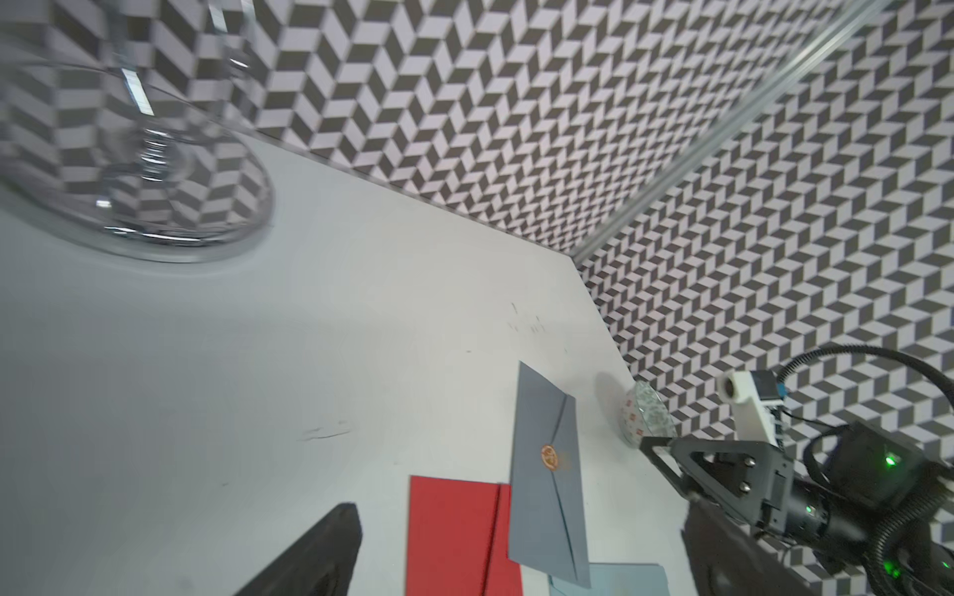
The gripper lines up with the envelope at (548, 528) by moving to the right.
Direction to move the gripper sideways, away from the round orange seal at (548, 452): left.
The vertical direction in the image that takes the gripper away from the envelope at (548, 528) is up.
